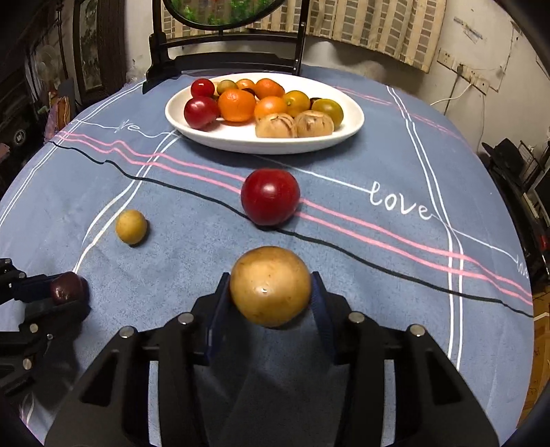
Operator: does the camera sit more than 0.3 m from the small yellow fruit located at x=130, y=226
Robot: no
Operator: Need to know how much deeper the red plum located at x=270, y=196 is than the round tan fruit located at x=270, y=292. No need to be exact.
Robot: 0.04 m
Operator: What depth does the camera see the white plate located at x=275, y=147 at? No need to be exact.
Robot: 0.17 m
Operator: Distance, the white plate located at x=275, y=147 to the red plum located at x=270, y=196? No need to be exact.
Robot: 0.06 m
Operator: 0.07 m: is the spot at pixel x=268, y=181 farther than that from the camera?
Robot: yes
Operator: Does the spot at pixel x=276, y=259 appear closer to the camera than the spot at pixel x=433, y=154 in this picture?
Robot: yes
